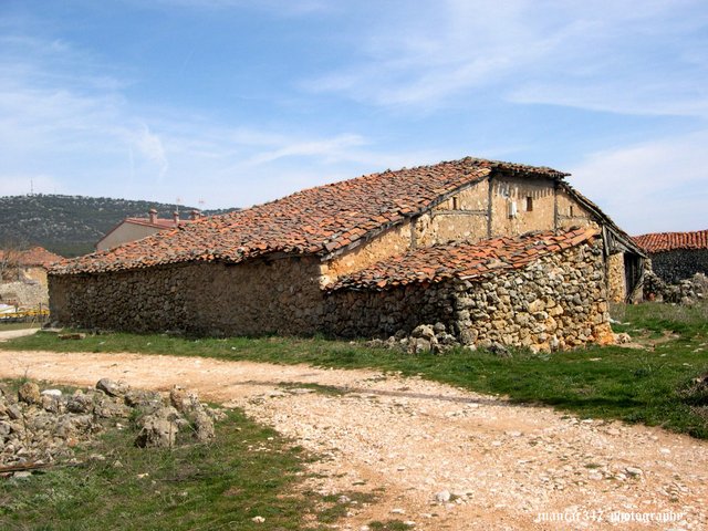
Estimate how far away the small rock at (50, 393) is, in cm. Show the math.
Edges: (41, 393), (62, 393)
True size ~ 27.6 cm
Size in pixels = 62 - 41 = 21 px
Focal length ~ 650 px
Distance = focal length * true size / size in pixels = 650 * 27.6 / 21 = 854.3 cm
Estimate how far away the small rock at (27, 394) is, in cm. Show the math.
Edges: (29, 380), (29, 404)
True size ~ 28.4 cm
Size in pixels = 404 - 380 = 24 px
Distance = focal length * true size / size in pixels = 650 * 28.4 / 24 = 769.2 cm
